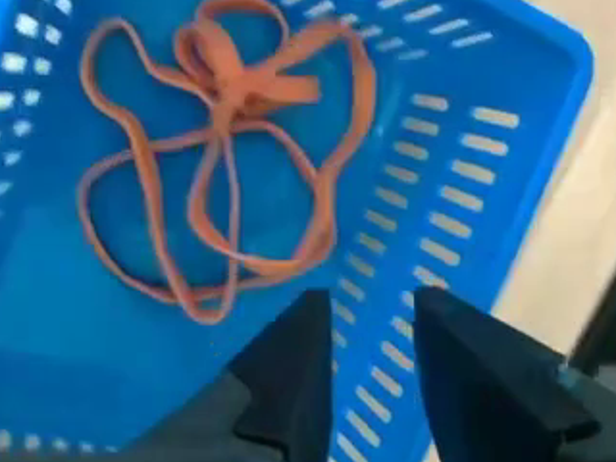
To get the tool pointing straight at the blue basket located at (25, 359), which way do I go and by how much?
Left by 8.3cm; down by 3.4cm.
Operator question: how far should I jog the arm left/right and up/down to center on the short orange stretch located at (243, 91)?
Left by 2.6cm; up by 3.2cm.
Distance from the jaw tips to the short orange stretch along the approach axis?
About 5.3cm.
